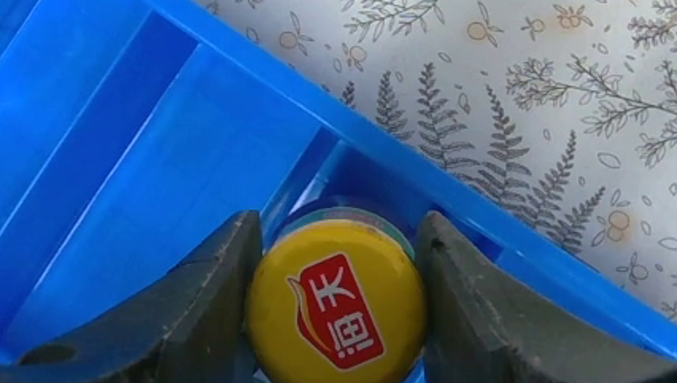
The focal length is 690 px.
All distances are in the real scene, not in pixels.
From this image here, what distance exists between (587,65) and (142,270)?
226 mm

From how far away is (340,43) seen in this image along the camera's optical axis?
32.0 centimetres

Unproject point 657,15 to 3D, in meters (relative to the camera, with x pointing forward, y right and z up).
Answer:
(0.303, 0.144, 0.080)

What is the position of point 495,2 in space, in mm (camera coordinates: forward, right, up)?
(311, 72, 87)

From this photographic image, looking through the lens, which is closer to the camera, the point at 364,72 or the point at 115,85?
the point at 115,85

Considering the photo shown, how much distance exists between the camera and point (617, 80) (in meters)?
0.305

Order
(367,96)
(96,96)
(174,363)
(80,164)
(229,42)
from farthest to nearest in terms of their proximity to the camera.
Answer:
(367,96) > (80,164) > (96,96) > (229,42) > (174,363)

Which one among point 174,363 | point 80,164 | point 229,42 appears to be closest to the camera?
point 174,363

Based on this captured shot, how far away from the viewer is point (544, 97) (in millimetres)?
309

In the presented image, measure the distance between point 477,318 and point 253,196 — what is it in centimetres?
24.0

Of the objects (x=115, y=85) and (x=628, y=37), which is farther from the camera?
(x=628, y=37)

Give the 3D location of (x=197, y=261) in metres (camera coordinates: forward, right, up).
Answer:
(0.111, -0.022, -0.011)

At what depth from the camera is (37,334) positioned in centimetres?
33.2

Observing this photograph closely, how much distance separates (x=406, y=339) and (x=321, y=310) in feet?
0.051

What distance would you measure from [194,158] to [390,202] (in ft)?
0.307

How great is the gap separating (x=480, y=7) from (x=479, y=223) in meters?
0.129

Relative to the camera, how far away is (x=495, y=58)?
312 millimetres

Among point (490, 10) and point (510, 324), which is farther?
point (490, 10)

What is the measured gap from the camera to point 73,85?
1.088ft

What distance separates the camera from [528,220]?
1.019 ft

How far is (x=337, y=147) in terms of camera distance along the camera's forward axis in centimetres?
30.9

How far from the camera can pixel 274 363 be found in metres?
0.122
